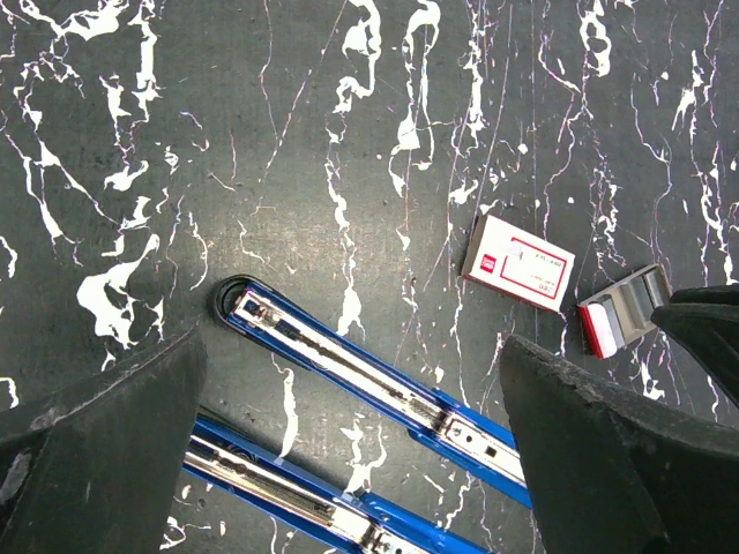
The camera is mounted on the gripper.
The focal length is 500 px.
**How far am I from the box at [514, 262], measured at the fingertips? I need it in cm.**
18.7 cm

